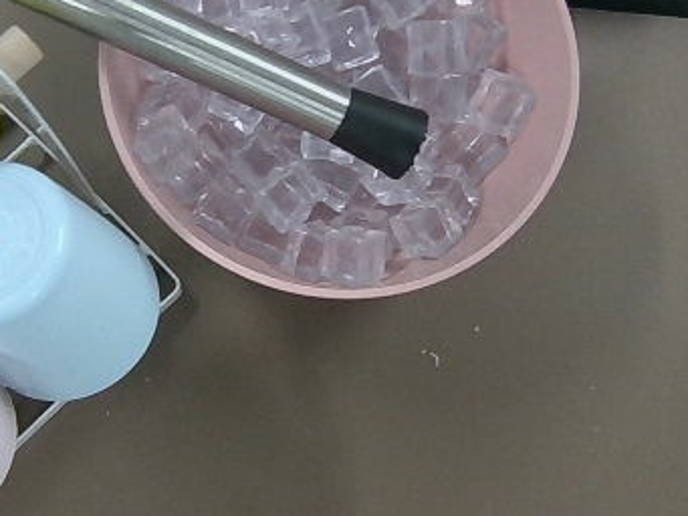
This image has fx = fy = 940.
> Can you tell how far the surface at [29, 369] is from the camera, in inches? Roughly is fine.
13
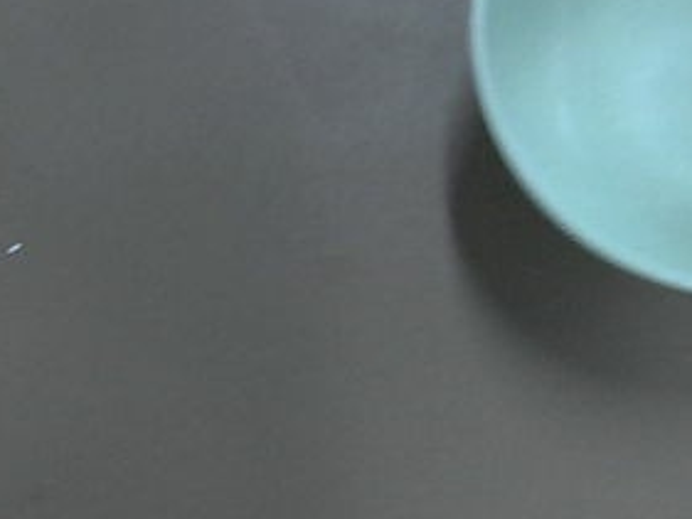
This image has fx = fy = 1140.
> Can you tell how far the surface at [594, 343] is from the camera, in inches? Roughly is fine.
13
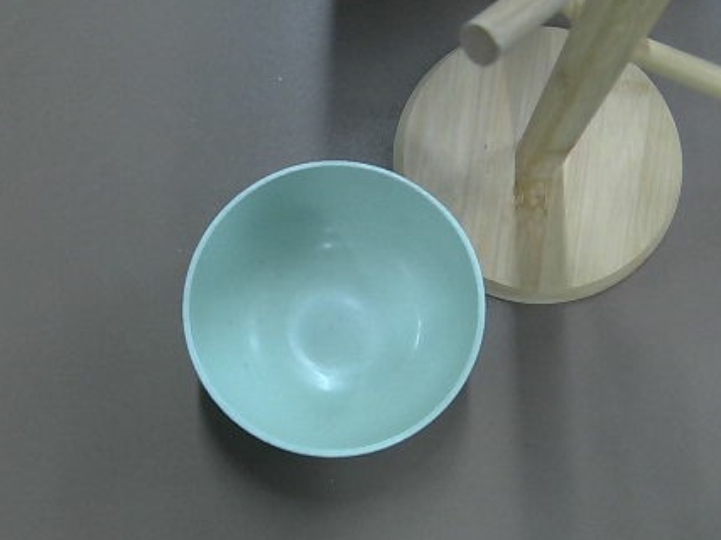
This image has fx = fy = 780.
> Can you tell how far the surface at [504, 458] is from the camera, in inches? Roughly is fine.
15
